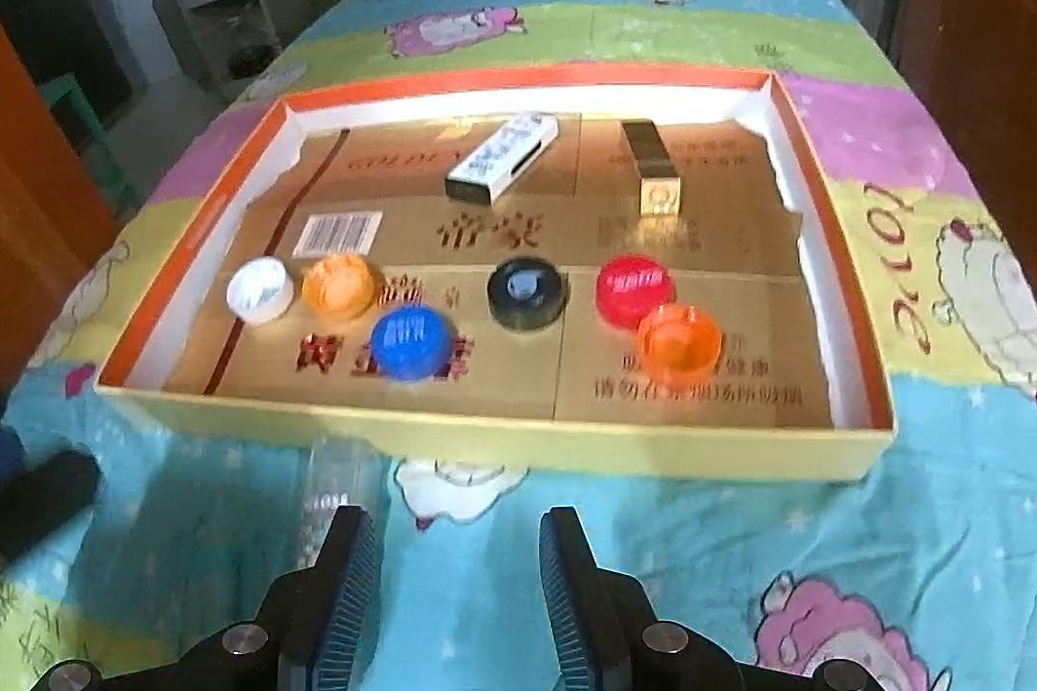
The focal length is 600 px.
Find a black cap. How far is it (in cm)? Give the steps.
Pixel: (528, 291)
Edge pixels: (487, 293), (567, 293)
Apparent size = 567 - 487 = 80 px
Actual size ~ 3.1 cm
Depth = focal length * actual size / apparent size = 600 * 3.1 / 80 = 23.2 cm
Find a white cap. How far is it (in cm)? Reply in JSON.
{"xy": [263, 287], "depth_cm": 26.5}
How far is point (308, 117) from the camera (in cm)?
35.9
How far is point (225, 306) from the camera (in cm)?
27.9
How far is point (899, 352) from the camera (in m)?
0.196
